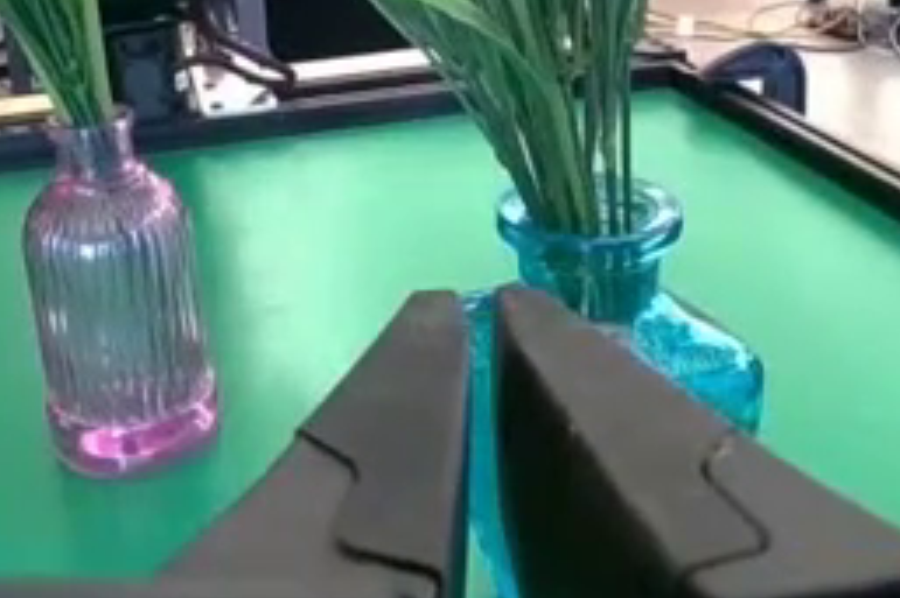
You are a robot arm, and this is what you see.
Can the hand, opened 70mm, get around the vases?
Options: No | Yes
Yes

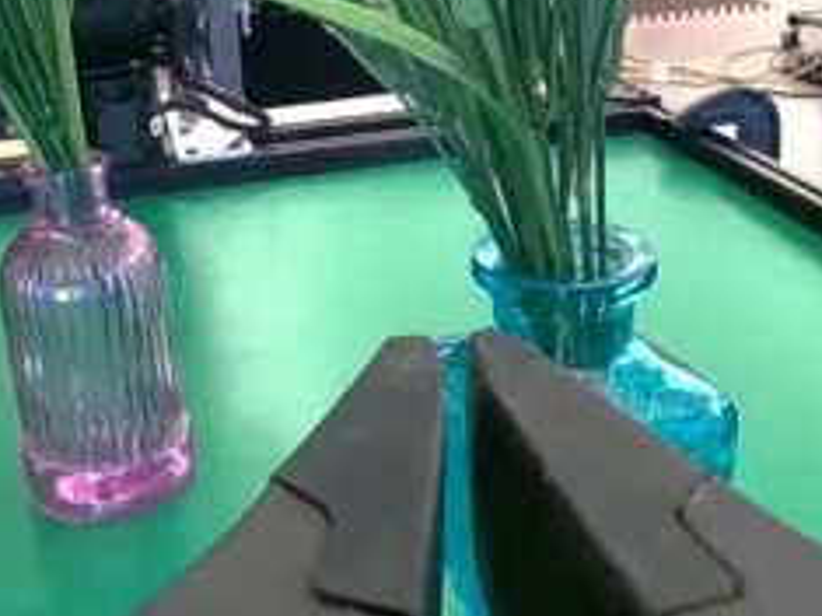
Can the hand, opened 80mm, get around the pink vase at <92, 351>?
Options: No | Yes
Yes

